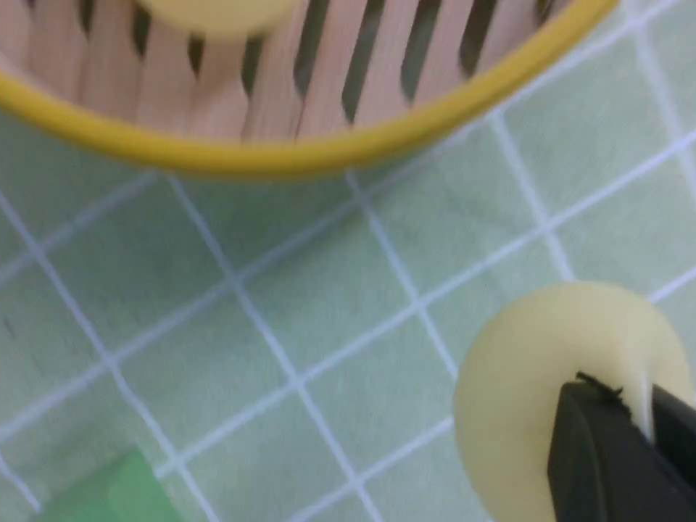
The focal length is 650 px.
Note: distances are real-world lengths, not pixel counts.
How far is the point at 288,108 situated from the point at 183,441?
0.120 m

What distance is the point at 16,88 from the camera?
13.7cm

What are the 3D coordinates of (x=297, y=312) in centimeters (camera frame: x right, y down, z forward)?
(-1.7, 1.7, 21.7)

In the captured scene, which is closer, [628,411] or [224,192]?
[628,411]

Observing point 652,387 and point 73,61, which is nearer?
point 652,387

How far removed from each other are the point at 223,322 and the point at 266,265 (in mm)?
24

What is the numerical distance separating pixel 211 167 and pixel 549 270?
0.125 metres

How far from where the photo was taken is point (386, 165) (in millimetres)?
208

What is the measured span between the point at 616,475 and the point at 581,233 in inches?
5.54

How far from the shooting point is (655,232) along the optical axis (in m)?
0.216

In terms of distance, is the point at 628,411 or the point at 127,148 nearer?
the point at 628,411

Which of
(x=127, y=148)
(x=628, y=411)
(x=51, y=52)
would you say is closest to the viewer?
(x=628, y=411)

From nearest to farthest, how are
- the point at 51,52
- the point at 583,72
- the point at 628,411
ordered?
the point at 628,411, the point at 51,52, the point at 583,72

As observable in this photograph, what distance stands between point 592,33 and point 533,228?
2.43 inches

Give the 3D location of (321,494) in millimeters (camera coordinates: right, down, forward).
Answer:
(-9, 82, 229)

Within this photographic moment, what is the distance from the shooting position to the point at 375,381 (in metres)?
0.223

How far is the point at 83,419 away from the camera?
0.220 metres

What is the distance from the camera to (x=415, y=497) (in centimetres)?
23.1

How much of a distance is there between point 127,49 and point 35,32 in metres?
0.023

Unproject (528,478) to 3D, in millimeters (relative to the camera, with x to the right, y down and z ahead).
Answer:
(33, 40, 120)

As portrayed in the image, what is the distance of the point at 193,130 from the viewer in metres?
0.176

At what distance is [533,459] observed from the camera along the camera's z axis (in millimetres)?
120

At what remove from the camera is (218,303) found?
21.5 centimetres
